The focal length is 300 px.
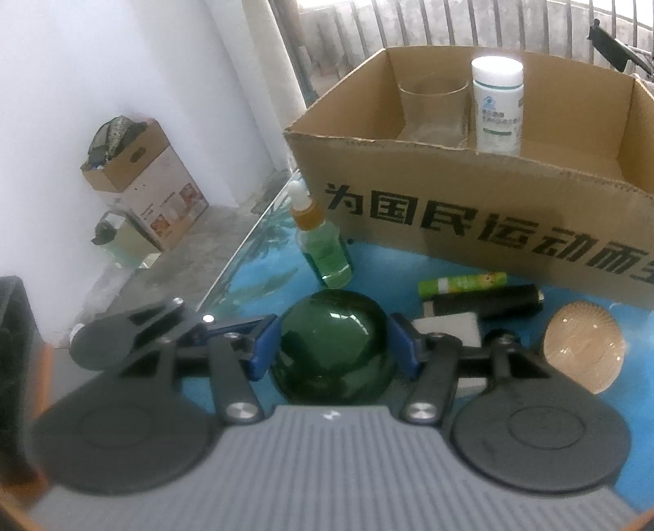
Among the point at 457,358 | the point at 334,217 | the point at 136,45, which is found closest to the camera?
the point at 457,358

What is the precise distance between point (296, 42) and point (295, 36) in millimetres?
36

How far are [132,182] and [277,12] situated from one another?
1.046 meters

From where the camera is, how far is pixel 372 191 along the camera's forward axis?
208 mm

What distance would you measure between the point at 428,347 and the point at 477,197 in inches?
4.28

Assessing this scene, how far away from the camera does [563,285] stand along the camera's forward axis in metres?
0.181

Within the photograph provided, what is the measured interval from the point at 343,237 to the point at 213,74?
3.254 ft

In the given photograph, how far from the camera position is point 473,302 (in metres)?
0.186

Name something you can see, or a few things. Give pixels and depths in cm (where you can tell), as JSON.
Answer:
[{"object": "clear glass", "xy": [433, 110]}, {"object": "white block", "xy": [449, 326]}, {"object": "ribbed tan dish", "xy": [584, 351], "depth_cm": 11.9}, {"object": "cardboard box", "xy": [469, 200], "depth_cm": 16.9}, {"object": "white pill bottle", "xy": [499, 106], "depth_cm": 24.2}, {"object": "black cylinder", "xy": [491, 302], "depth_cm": 18.2}]

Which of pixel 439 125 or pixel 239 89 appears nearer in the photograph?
pixel 439 125

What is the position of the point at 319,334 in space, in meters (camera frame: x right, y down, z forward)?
(-0.005, 0.034, 0.121)

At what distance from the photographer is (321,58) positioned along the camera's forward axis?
202.2 centimetres

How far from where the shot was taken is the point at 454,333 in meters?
0.169

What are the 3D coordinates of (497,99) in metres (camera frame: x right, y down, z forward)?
(0.159, -0.146, 0.237)

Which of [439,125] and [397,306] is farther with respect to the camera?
[439,125]

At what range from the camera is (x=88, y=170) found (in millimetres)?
964

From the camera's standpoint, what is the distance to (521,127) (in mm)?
255

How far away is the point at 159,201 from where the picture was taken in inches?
43.63
